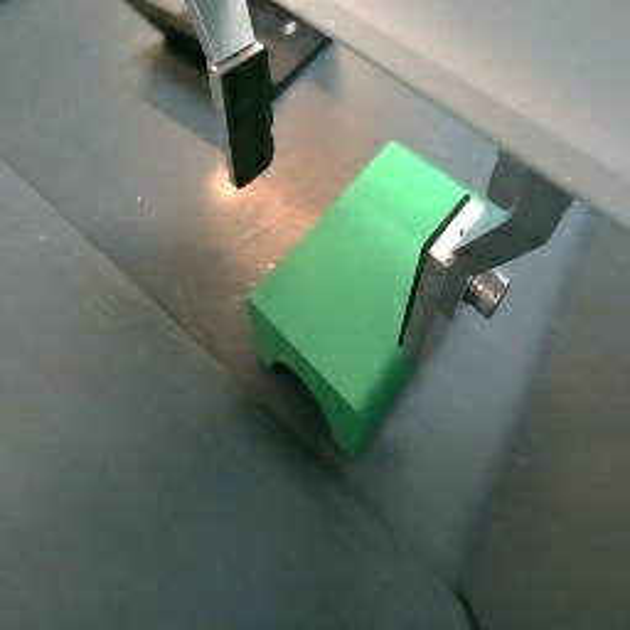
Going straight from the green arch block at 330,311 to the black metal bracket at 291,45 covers 21.0 cm.
